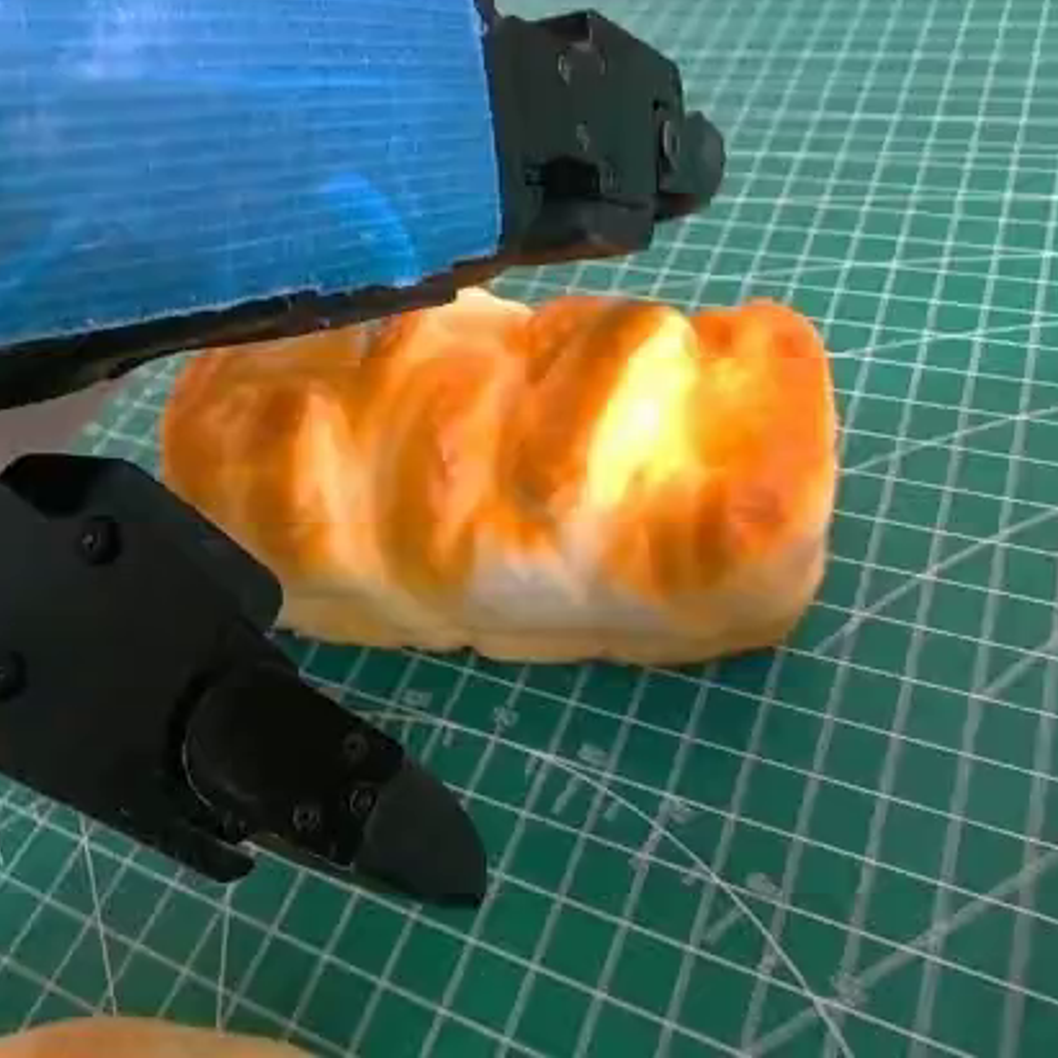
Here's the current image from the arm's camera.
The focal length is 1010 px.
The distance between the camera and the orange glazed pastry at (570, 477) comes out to 14.2 centimetres.
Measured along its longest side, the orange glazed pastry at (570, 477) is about 10.4 centimetres.
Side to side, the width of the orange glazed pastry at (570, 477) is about 5.8 centimetres.
